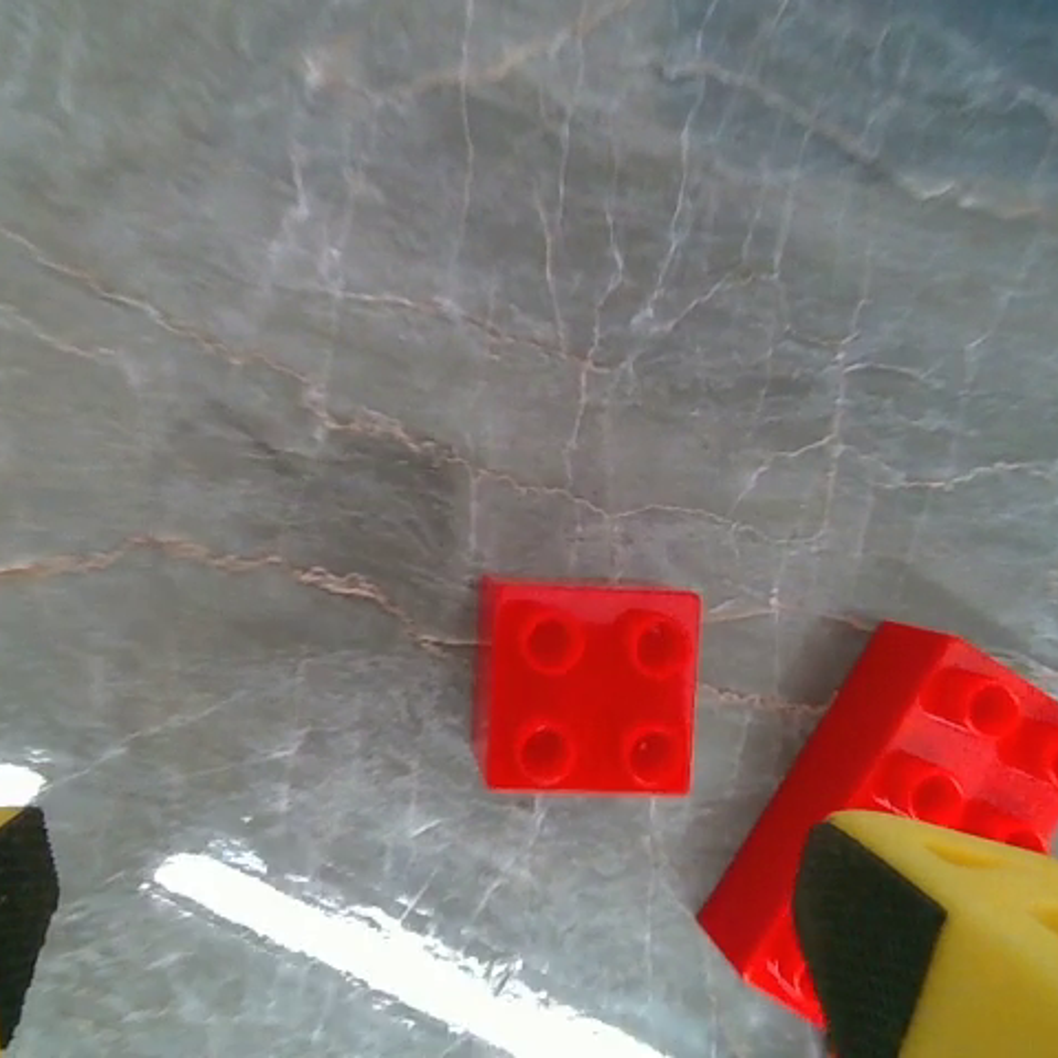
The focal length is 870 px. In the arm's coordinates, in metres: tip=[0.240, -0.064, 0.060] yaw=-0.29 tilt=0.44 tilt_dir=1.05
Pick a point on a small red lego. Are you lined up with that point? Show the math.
Small red lego: at (587, 684)
Going straight down, the gripper lands at: (396, 727)
Error right in the picture ≈ 0.027 m
Error up in the picture ≈ 0.011 m
Picture right, in the arm's axes = (cos(yaw), sin(yaw)) = (cos(-0.29), sin(-0.29)) = (0.958, -0.286)
Picture up, in the arm's axes = (-sin(yaw), cos(yaw)) = (0.286, 0.958)
Move = error right × picture right + error up × picture up = 0.027 × (0.958, -0.286) + 0.011 × (0.286, 0.958) = (0.029, 0.003) m
Goal = tip + move = (0.240, -0.064) + (0.029, 0.003) = (0.269, -0.061) m
Length of the move = √(0.029² + 0.003²) = 0.029 m
Lined up (within 0.02 m)? 0.029 ≥ 0.02, so no
